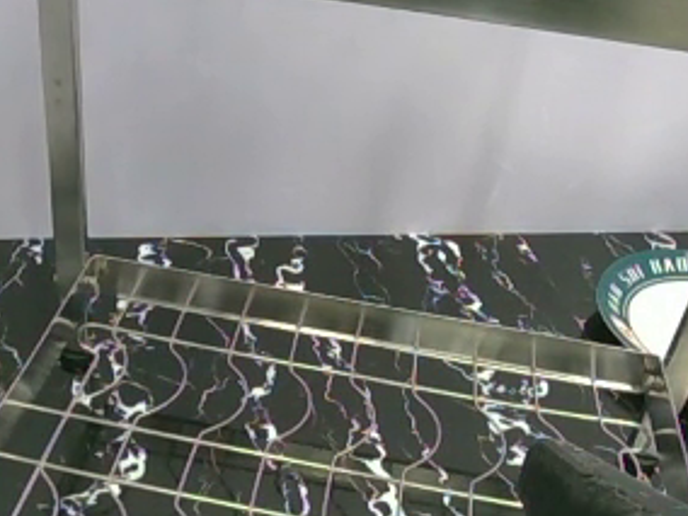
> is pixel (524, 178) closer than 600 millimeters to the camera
No
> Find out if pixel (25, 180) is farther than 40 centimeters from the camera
Yes
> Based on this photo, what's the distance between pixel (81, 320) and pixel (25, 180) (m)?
0.143 meters
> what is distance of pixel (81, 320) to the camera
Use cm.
65.2 centimeters
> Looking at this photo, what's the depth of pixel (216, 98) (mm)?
724 millimeters
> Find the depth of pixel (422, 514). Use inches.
21.8 inches
